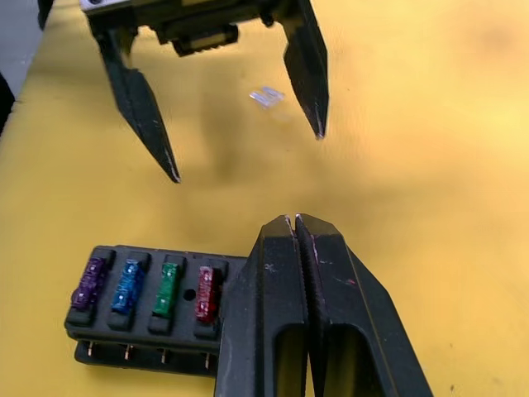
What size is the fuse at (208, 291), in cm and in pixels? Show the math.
Real size: about 2.1 cm
Endpoints: (205, 322), (211, 267)
Size in the image = sqrt((211 - 205)^2 + (322 - 267)^2) = 55 px
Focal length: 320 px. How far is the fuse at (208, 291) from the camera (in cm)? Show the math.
Distance = focal length * real size / size in the image = 320 * 2.1 / 55 = 12.2 cm
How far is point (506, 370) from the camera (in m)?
0.132
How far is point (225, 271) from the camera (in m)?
0.136
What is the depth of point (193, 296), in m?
0.133
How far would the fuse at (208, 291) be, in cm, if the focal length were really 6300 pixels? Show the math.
Distance = focal length * real size / size in the image = 6300 * 2.1 / 55 = 240.5 cm
